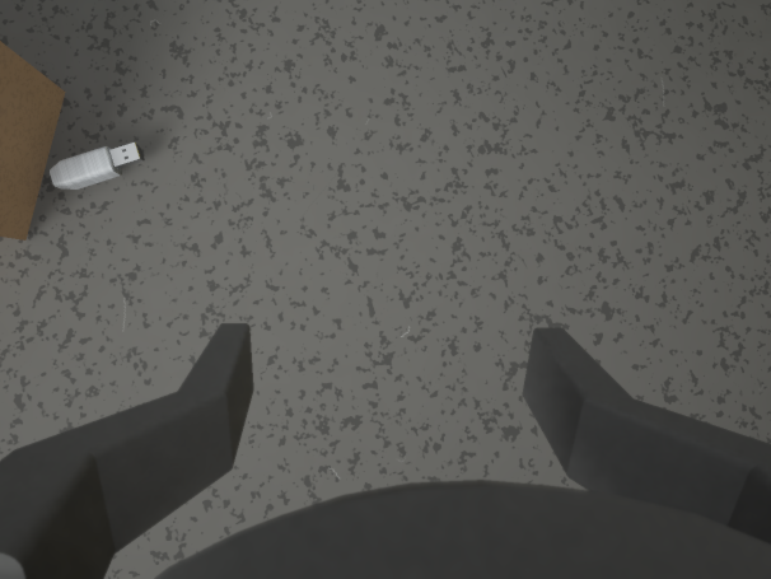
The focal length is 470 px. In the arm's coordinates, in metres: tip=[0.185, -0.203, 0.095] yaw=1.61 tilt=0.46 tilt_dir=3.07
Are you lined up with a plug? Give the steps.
Plug: pixel (94, 166)
Going straight down, the gripper lands at: (344, 316)
Gap right in the picture ~ -0.112 m
Gap up in the picture ~ 0.065 m
Picture right, in the arm's axes = (cos(yaw), sin(yaw)) = (cos(1.61), sin(1.61)) = (-0.039, 0.999)
Picture up, in the arm's axes = (-sin(yaw), cos(yaw)) = (-0.999, -0.039)
Move = gap right * picture right + gap up * picture up = -0.112 * (-0.039, 0.999) + 0.065 * (-0.999, -0.039) = (-0.061, -0.114) m
New position = tip + move = (0.185, -0.203) + (-0.061, -0.114) = (0.124, -0.317) m
Length of the move = sqrt((-0.061)**2 + (-0.114)**2) = 0.129 m
Lined up (within 0.02 m)? 0.129 >= 0.02, so no
